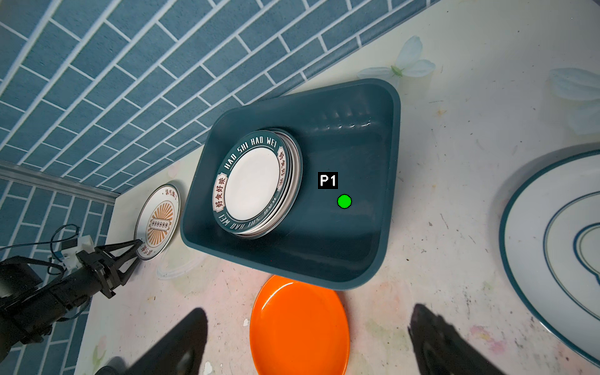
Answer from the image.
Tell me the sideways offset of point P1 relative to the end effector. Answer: right by 6 centimeters
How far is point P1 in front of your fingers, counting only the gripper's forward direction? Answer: roughly 22 centimeters
